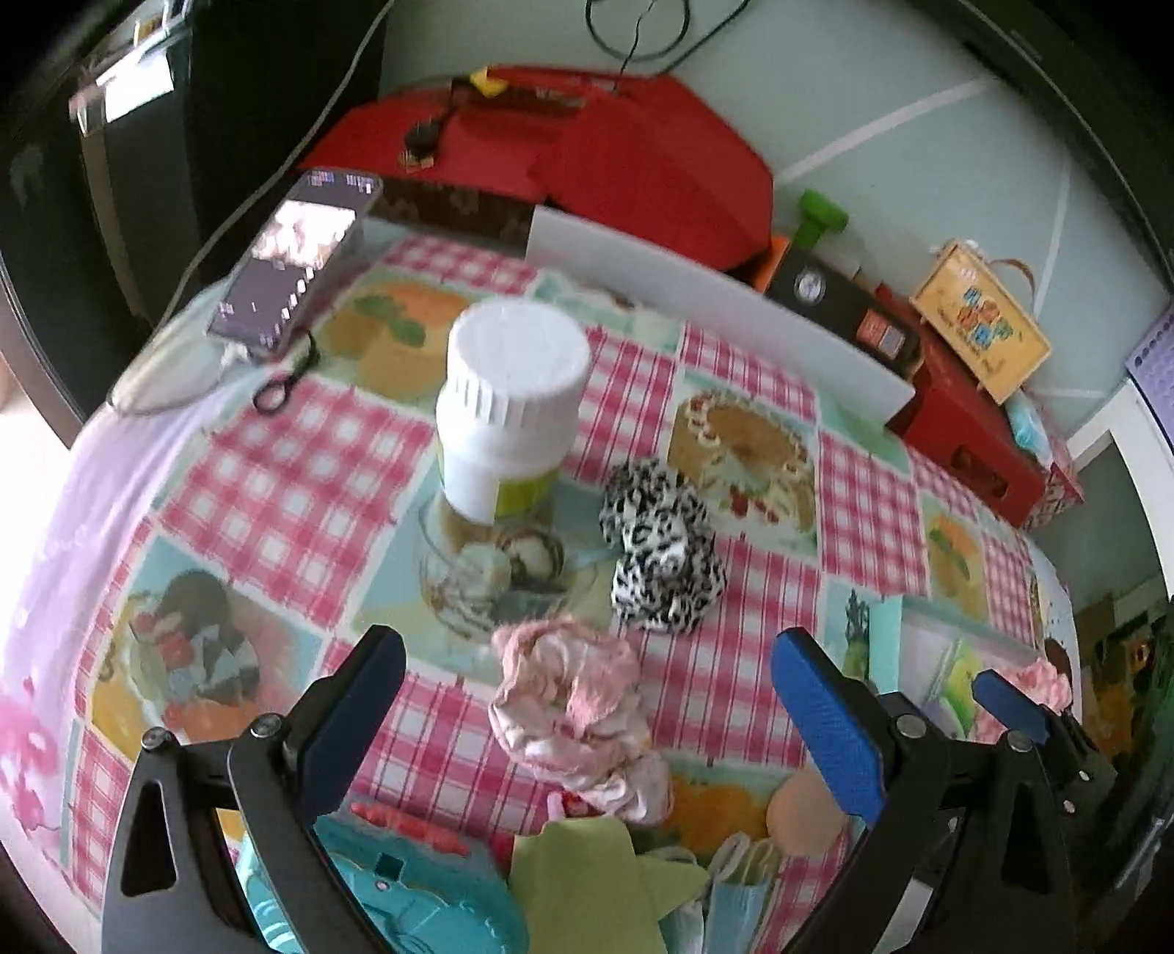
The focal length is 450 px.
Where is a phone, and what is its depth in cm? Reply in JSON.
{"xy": [294, 257], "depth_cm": 23.0}
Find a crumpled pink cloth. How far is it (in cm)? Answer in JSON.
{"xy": [573, 698], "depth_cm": 15.8}
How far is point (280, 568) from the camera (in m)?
0.18
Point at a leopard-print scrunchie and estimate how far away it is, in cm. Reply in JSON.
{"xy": [665, 544], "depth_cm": 19.9}
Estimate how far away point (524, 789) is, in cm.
16.2
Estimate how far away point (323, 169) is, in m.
0.24
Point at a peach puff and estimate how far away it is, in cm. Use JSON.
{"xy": [804, 812], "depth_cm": 16.3}
